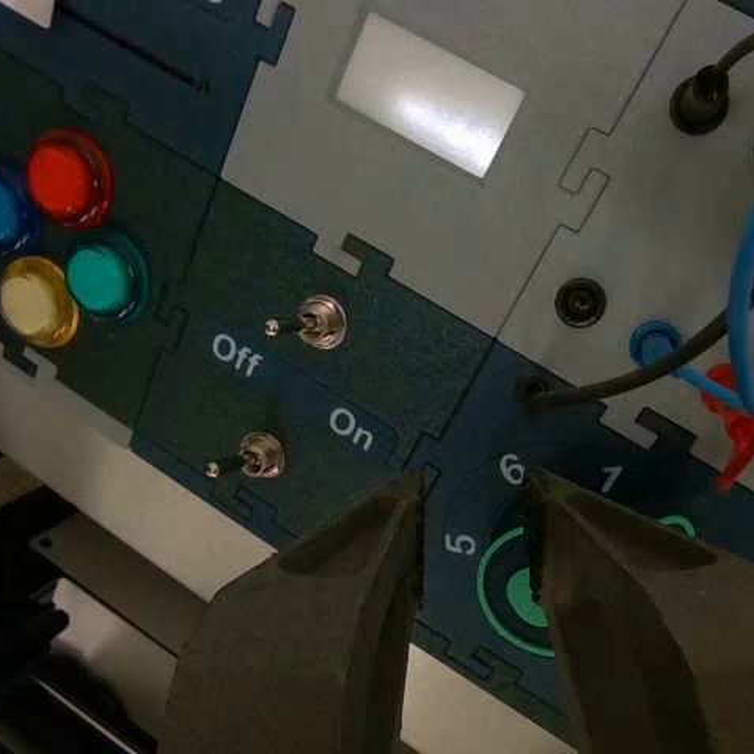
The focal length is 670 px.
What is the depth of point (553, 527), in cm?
11.4
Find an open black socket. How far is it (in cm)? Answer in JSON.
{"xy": [580, 303], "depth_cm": 18.3}
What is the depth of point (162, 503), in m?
0.362
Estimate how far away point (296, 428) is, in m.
0.223
